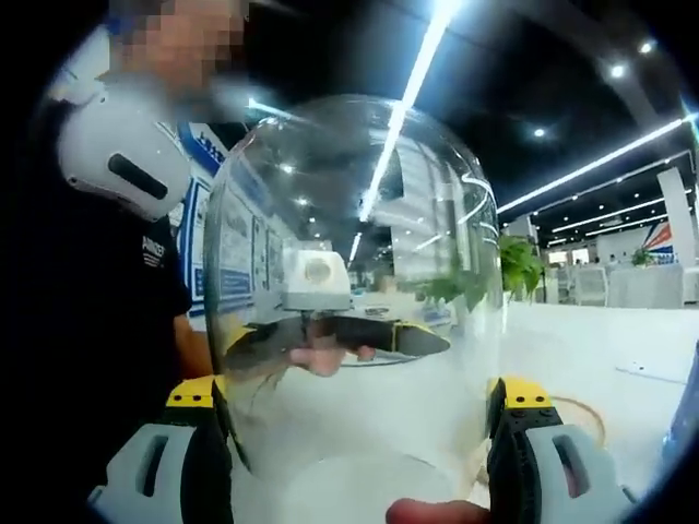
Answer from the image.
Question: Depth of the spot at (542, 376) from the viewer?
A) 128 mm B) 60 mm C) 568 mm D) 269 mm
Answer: D) 269 mm

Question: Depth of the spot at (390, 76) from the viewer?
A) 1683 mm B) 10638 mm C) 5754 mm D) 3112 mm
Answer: A) 1683 mm

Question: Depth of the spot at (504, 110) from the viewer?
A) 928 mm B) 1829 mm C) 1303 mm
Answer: B) 1829 mm

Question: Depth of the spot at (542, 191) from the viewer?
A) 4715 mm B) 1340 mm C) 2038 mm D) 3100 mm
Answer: D) 3100 mm

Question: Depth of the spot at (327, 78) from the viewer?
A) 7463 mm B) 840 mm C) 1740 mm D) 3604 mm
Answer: C) 1740 mm

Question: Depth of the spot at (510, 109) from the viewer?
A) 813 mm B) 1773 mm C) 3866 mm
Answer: B) 1773 mm

